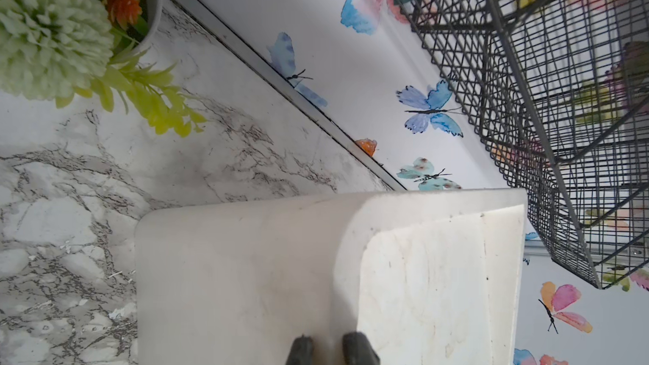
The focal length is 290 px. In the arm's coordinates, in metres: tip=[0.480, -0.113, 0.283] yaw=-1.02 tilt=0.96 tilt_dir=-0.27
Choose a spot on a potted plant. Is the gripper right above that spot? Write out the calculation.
Potted plant: pixel (42, 1)
Going straight down, the gripper lands at: (279, 333)
Offset right in the picture ≈ -0.074 m
Offset up in the picture ≈ 0.131 m
Picture right, in the arm's axes = (cos(yaw), sin(yaw)) = (cos(-1.02), sin(-1.02)) = (0.523, -0.852)
Picture up, in the arm's axes = (-sin(yaw), cos(yaw)) = (0.852, 0.523)
Move = offset right * picture right + offset up * picture up = -0.074 * (0.523, -0.852) + 0.131 * (0.852, 0.523) = (0.073, 0.132) m
Target = tip + move = (0.480, -0.113) + (0.073, 0.132) = (0.553, 0.019) m
Length of the move = sqrt(0.073^2 + 0.132^2) = 0.151 m
Lined up (within 0.02 m)? 0.151 >= 0.02, so no
